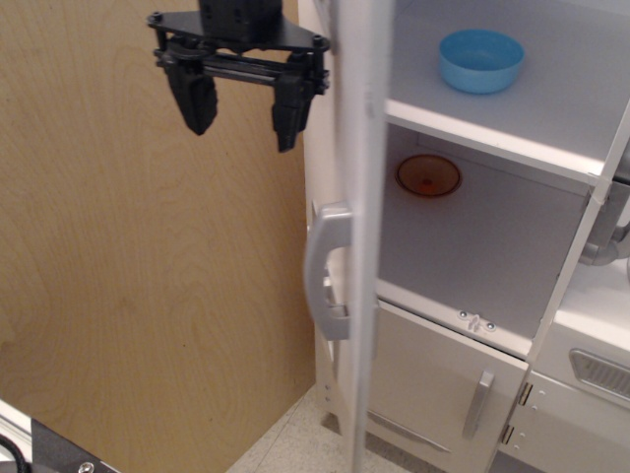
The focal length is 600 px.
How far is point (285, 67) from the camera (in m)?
0.317
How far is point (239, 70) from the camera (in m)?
0.329
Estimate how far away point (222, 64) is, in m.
0.330
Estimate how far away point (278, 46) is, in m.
0.306
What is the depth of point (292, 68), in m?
0.315
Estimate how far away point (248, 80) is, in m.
0.332
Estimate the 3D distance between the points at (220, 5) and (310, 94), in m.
0.064
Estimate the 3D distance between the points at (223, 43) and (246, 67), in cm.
2.1
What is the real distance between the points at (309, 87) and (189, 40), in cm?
7.5
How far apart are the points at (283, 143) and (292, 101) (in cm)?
3.2
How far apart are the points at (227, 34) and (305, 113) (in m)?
0.067
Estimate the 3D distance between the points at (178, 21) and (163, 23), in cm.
0.8
